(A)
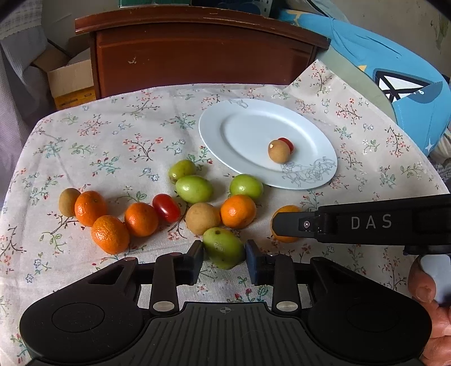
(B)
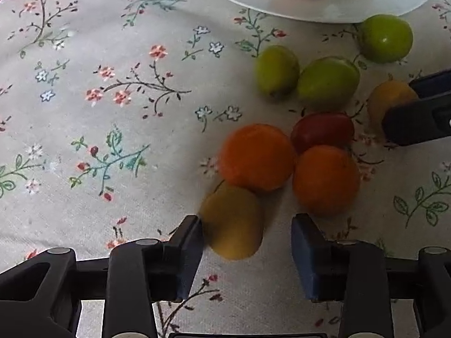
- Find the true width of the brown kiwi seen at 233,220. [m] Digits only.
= 0.027
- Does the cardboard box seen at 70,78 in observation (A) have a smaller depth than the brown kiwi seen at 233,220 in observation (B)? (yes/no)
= No
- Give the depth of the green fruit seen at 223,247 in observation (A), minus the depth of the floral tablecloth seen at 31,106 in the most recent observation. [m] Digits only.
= -0.072
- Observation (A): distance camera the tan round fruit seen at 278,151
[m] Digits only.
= 0.243
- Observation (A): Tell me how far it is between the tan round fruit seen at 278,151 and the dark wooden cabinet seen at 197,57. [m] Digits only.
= 0.235
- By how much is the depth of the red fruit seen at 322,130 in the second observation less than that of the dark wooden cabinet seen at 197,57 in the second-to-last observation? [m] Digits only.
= 0.131
